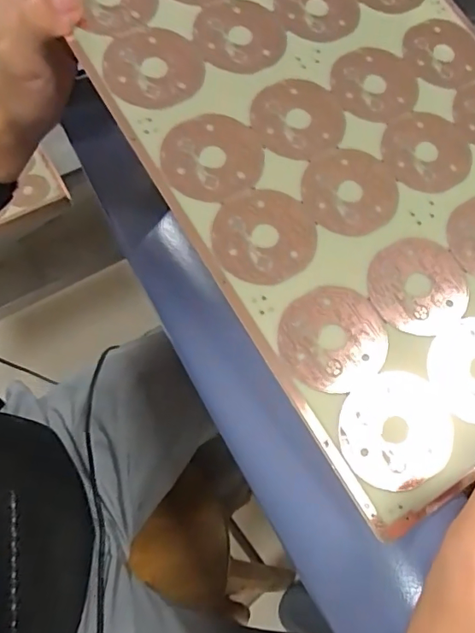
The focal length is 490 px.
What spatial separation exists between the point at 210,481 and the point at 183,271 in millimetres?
316

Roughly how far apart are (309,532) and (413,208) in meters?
0.193

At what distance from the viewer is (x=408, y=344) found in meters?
0.251

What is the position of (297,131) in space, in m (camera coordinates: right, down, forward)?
(0.039, -0.112, 0.292)

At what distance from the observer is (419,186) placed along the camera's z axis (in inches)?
11.04

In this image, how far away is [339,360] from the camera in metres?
0.251

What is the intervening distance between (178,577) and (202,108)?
1.561 ft

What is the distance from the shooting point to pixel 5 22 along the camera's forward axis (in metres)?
0.316

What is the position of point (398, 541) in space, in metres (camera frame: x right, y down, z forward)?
(0.079, 0.108, 0.224)

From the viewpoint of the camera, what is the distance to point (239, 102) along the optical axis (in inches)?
11.65

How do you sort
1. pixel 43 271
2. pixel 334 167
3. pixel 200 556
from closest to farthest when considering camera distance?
pixel 334 167 → pixel 200 556 → pixel 43 271

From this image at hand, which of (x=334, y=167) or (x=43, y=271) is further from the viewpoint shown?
(x=43, y=271)

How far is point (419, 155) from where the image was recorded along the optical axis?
0.937 ft

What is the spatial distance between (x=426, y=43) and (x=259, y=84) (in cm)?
12.1

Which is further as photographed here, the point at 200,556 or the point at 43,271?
the point at 43,271

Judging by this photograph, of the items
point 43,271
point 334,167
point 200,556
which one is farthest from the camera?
point 43,271

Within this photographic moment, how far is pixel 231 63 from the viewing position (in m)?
0.305

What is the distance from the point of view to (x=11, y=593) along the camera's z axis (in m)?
0.348

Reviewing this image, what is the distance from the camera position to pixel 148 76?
11.89 inches

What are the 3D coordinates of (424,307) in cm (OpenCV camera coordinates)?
(10.5, -0.5, 25.6)

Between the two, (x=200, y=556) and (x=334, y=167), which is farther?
(x=200, y=556)

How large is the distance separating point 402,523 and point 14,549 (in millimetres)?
269

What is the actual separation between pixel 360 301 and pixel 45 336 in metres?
1.191
